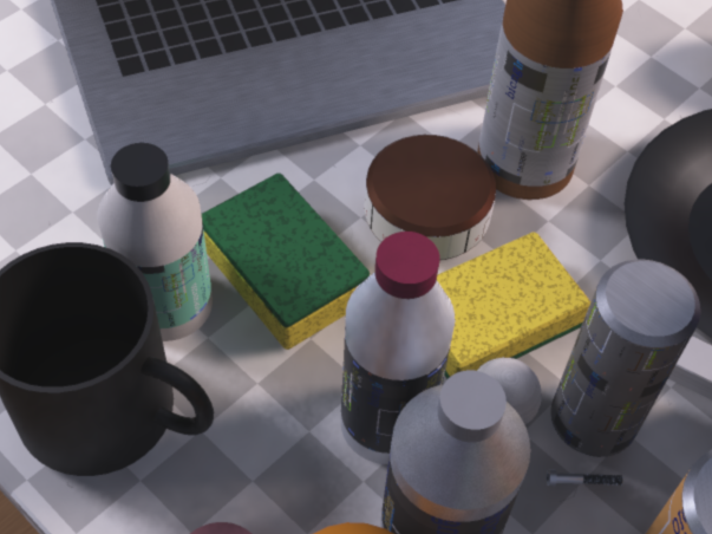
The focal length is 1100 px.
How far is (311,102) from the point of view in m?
0.781

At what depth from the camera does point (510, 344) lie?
2.155ft

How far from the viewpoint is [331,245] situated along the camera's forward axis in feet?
2.249

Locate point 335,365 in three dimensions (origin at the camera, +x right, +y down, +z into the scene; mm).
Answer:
(-12, 60, 674)

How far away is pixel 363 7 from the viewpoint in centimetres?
83.7

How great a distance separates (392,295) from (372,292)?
0.018m

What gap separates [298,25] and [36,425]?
378 mm

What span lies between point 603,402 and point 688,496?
9.5 centimetres

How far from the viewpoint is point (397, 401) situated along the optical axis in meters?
0.573

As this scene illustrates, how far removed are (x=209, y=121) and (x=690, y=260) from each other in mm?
339

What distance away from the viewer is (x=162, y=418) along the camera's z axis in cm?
61.9

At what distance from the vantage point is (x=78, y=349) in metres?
0.670

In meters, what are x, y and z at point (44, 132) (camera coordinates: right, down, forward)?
(-0.216, -0.093, 0.772)

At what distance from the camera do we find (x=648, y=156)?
75.5cm

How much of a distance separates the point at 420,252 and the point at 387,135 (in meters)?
0.280

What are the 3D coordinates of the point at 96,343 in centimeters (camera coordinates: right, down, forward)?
(-15.8, 4.6, 67.3)

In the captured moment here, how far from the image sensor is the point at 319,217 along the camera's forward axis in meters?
0.697
